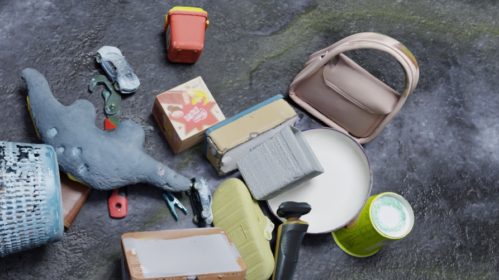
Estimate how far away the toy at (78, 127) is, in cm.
87.0
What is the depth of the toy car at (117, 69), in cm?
94.9
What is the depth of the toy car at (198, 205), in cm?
91.5
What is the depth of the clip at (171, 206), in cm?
92.1
